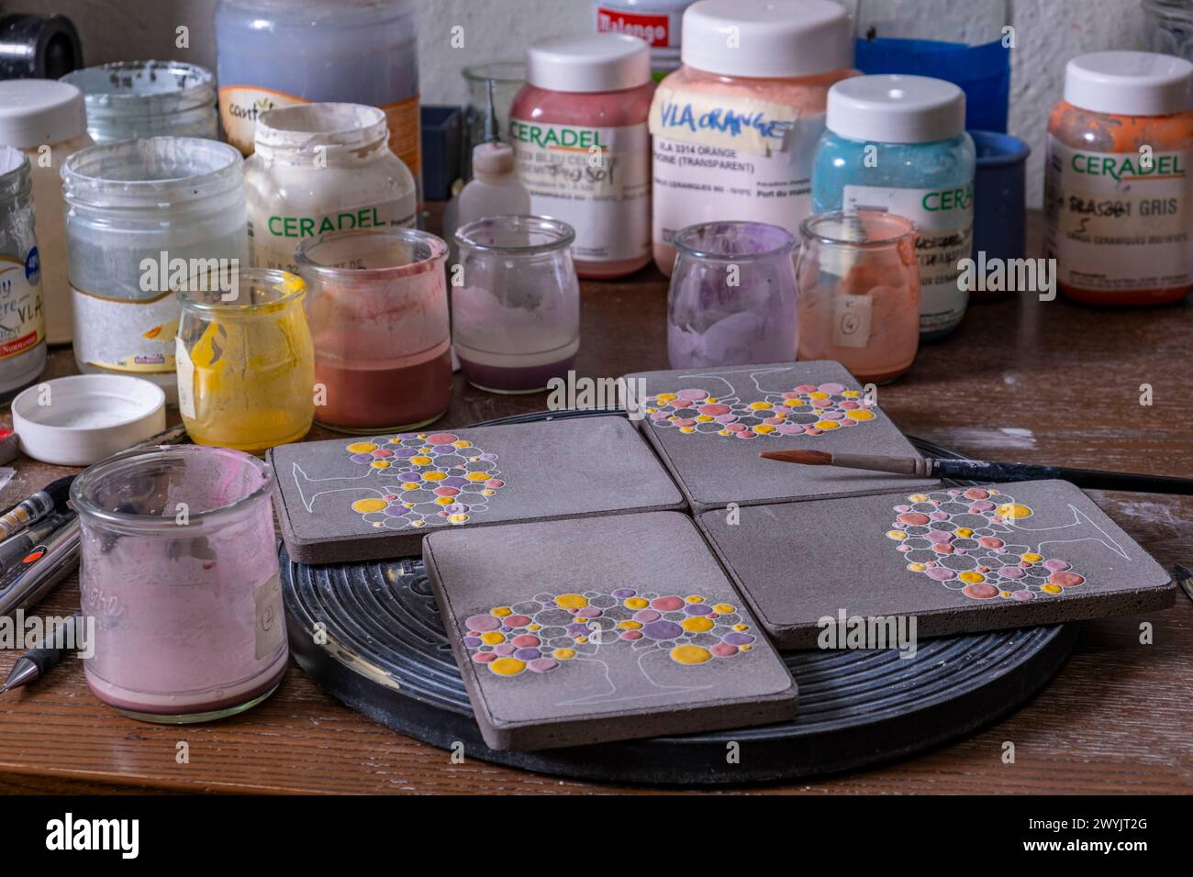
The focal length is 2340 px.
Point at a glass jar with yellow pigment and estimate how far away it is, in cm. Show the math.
Pixel: (245, 361)
Opposite edges: (242, 271), (250, 452)
Apparent size = √((250 − 242)² + (452 − 271)²) = 181 px
True size ≈ 8.4 cm
Depth = focal length × true size / apparent size = 2340 × 8.4 / 181 = 108.6 cm
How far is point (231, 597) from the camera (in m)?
0.88
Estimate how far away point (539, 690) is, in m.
0.86
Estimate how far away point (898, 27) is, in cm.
135.8
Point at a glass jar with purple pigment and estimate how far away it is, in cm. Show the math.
Pixel: (731, 296)
Opposite edges: (715, 365), (751, 222)
Apparent size = √((751 − 715)² + (365 − 222)²) = 147 px
True size ≈ 7.2 cm
Depth = focal length × true size / apparent size = 2340 × 7.2 / 147 = 114.6 cm
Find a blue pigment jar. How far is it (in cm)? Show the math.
Pixel: (906, 175)
Opposite edges: (867, 78), (961, 318)
Apparent size = √((961 − 867)² + (318 − 78)²) = 258 px
True size ≈ 13.0 cm
Depth = focal length × true size / apparent size = 2340 × 13.0 / 258 = 117.9 cm
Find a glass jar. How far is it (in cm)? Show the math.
Pixel: (180, 583)
Opposite edges: (166, 448), (195, 719)
Apparent size = √((195 − 166)² + (719 − 448)²) = 273 px
True size ≈ 10.3 cm
Depth = focal length × true size / apparent size = 2340 × 10.3 / 273 = 88.3 cm
